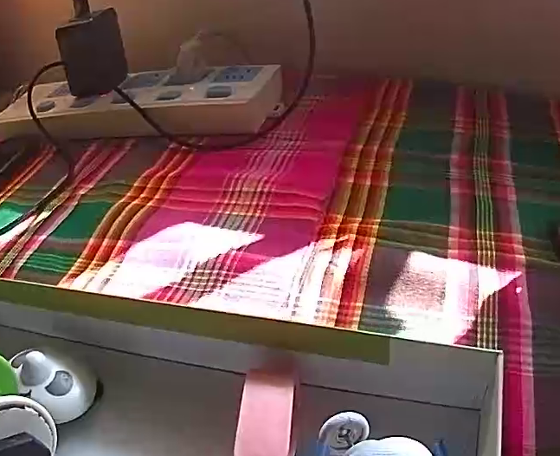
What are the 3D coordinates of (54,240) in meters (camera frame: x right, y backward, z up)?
(-0.135, -0.301, -0.003)

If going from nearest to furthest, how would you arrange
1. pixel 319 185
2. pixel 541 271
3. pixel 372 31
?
pixel 541 271 < pixel 319 185 < pixel 372 31

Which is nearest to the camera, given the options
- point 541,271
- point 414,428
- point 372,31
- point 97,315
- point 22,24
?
point 414,428

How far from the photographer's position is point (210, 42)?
0.424 m

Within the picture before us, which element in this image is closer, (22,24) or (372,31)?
(372,31)

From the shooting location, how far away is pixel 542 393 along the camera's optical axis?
0.182 metres

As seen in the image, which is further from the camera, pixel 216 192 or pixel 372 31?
pixel 372 31

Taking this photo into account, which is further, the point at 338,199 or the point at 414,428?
the point at 338,199

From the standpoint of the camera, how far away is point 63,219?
0.318 metres

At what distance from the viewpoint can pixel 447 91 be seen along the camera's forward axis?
1.339 feet

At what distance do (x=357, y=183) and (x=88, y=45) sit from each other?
248 millimetres

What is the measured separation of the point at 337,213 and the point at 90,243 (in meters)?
0.140

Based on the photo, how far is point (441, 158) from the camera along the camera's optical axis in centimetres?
32.6

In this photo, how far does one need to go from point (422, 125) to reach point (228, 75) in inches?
6.05

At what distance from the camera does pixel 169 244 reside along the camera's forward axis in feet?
0.910

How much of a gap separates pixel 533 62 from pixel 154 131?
0.992 ft

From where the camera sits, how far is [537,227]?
0.867 feet

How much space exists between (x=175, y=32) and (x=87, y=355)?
351mm

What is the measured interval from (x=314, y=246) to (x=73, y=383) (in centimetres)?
13.3

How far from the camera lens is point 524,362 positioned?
19.5cm

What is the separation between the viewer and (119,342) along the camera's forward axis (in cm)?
21.7

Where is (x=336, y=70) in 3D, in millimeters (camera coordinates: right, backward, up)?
(45, -453, 139)

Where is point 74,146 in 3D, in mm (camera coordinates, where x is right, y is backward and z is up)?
(-167, -407, 69)
